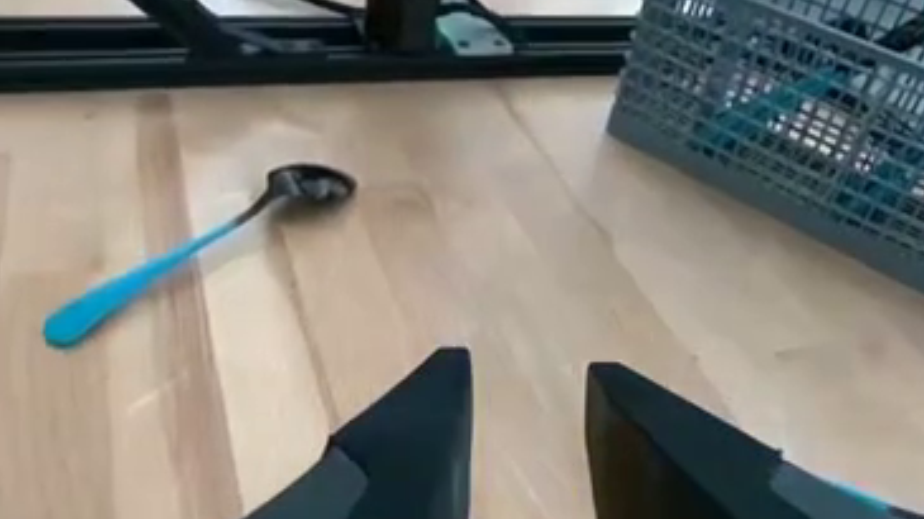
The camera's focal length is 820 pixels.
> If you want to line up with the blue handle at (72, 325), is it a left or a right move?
left
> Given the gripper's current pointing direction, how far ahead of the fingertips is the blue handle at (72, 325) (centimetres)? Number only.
23.9
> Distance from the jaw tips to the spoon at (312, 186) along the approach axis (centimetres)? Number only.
36.1
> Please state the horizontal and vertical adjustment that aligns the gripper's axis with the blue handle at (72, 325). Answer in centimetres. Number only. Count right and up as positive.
-18.7, -11.5
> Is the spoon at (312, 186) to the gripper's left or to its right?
left
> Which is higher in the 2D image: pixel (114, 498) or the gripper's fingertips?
the gripper's fingertips
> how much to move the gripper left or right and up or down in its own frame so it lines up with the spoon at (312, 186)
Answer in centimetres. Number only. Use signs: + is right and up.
-9.5, -8.7
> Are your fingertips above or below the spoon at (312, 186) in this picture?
below
